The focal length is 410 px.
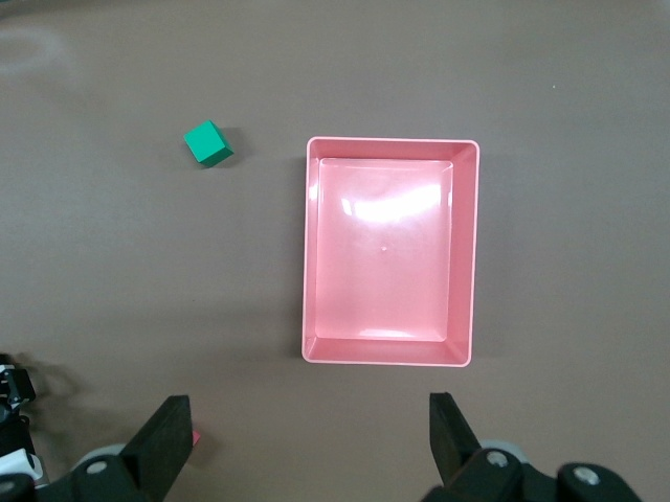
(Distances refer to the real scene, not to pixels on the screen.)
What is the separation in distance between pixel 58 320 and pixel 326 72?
61.9 cm

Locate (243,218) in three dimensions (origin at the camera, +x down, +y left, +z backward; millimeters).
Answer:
(-57, 156, -674)

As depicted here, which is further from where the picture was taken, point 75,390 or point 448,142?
point 75,390

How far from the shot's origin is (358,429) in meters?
0.68

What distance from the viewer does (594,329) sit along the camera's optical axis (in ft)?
2.19

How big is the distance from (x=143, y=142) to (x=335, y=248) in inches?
14.41

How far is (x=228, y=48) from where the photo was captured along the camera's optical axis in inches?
26.11

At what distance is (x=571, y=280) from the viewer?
0.66m

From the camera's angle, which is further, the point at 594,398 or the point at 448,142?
the point at 594,398

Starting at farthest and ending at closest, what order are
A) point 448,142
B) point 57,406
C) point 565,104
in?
1. point 57,406
2. point 565,104
3. point 448,142

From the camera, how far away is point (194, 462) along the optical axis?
0.69 meters

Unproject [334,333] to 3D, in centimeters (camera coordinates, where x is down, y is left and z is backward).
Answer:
(13.5, 0.5, -67.9)

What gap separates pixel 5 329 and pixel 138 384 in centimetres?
24.9

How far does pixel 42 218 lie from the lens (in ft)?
2.24

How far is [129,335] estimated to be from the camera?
0.69 metres

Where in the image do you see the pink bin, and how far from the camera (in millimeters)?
(393, 144), 594 millimeters

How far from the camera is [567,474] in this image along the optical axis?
0.316 feet

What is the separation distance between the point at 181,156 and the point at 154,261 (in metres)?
0.18
